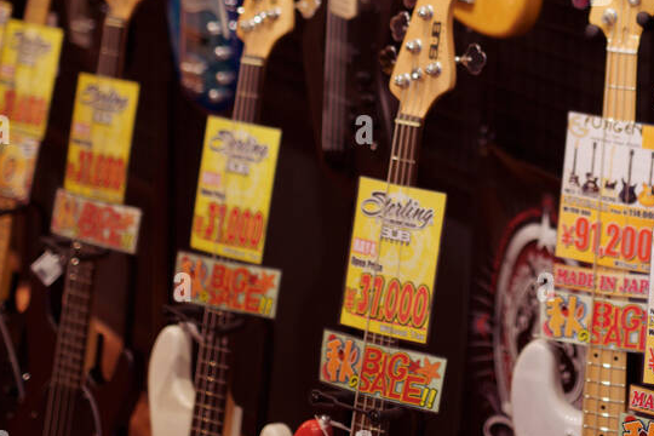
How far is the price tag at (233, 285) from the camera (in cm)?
322.3
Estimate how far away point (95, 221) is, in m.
3.555
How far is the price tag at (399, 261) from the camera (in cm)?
292.8
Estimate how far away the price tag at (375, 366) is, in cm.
292.6
